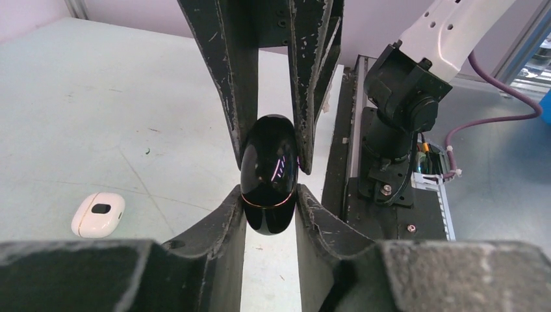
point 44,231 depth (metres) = 0.303
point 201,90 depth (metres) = 0.511
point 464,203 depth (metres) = 0.365
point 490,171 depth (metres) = 0.410
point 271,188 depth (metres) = 0.110
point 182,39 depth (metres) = 0.652
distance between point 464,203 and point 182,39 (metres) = 0.645
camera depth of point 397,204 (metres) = 0.349
